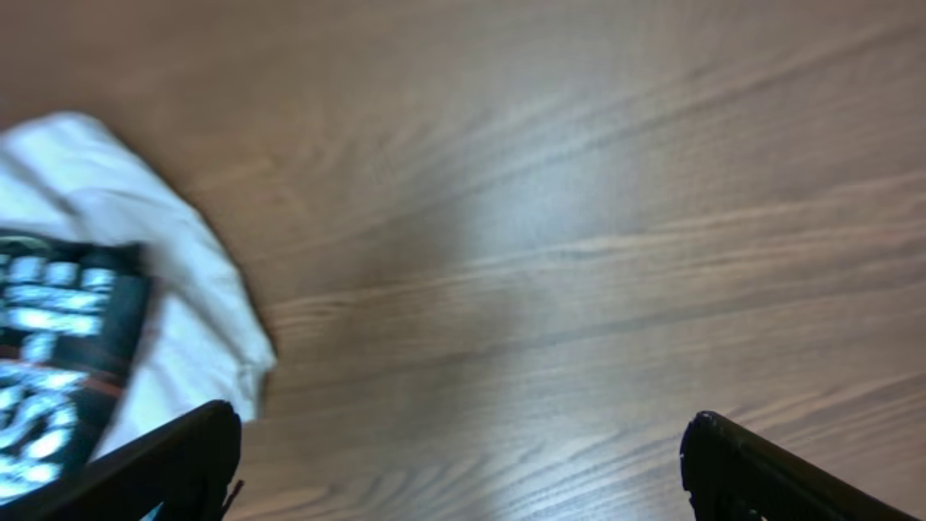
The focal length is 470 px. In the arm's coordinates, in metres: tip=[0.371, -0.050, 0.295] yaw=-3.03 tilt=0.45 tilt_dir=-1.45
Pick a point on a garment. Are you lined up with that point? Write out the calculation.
Garment: at (81, 194)
Going straight down, the gripper lands at: (465, 300)
Error right in the image ≈ -0.280 m
Error up in the image ≈ 0.080 m
Image right, in the arm's axes = (cos(yaw), sin(yaw)) = (cos(-3.03), sin(-3.03)) = (-0.994, -0.111)
Image up, in the arm's axes = (-sin(yaw), cos(yaw)) = (0.111, -0.994)
Move = error right × image right + error up × image up = -0.280 × (-0.994, -0.111) + 0.080 × (0.111, -0.994) = (0.287, -0.048) m
Goal = tip + move = (0.371, -0.050) + (0.287, -0.048) = (0.658, -0.098) m
Length of the move = √(0.287² + (-0.048)²) = 0.291 m
Lined up (within 0.02 m)? 0.291 ≥ 0.02, so no
